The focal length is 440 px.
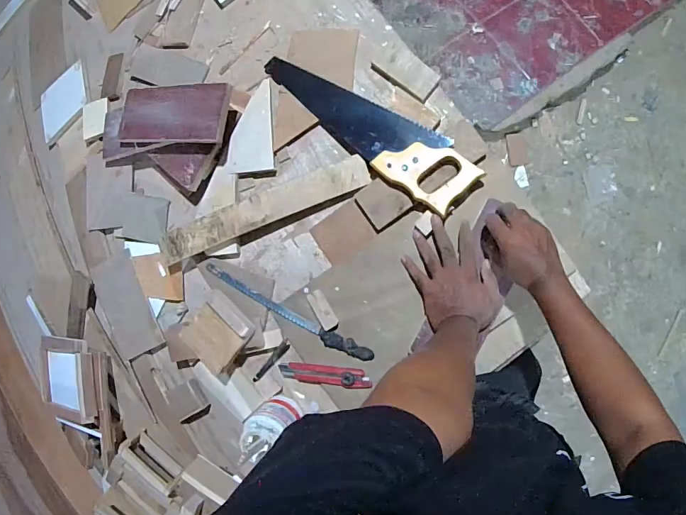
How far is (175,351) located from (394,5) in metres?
1.223

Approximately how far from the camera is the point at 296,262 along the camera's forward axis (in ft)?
2.370

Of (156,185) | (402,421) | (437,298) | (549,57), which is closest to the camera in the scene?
(402,421)

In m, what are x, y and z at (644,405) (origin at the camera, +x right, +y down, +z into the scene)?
(0.309, 0.169, 0.367)

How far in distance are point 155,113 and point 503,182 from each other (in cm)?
60.3

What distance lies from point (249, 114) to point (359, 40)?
0.747 ft

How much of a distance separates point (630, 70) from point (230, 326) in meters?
1.511

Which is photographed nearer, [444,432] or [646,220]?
[444,432]

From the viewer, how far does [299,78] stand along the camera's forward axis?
0.710 meters

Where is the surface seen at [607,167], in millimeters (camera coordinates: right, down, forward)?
(873, -299, 1243)

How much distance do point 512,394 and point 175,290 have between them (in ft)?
1.979

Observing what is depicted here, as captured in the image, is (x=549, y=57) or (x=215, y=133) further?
(x=549, y=57)

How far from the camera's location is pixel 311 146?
0.712m

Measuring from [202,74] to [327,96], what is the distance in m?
0.263

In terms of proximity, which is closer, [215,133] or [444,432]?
[444,432]

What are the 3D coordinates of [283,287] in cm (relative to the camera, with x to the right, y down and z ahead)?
(-10.1, 5.0, 72.6)

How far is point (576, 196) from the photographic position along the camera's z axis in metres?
1.290

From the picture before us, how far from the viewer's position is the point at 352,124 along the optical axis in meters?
0.677

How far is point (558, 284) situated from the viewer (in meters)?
0.529

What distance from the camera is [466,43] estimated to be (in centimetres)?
122.1

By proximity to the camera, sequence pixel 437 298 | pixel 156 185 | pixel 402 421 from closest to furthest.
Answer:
pixel 402 421 < pixel 437 298 < pixel 156 185

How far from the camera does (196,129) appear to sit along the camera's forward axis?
2.188 feet

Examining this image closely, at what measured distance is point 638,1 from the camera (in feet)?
3.553
